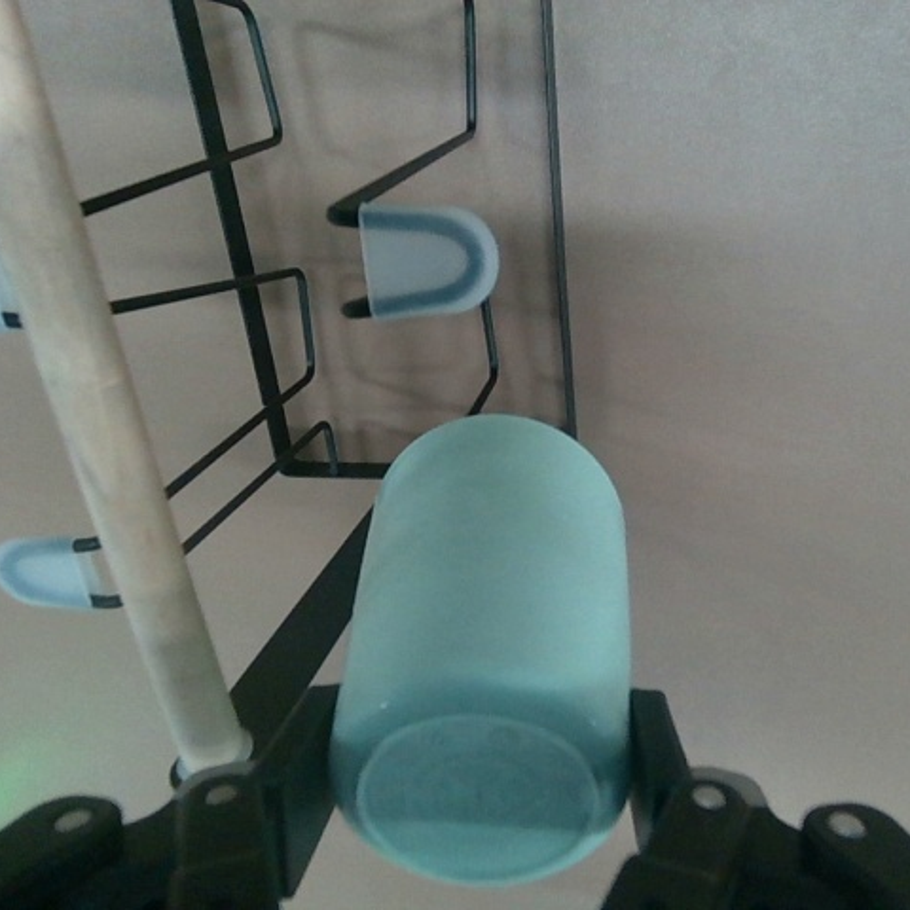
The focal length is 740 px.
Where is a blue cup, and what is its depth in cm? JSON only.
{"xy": [482, 706], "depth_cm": 12.6}
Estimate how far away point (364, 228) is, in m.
0.129
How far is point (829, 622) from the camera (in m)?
0.325
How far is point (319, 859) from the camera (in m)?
0.449
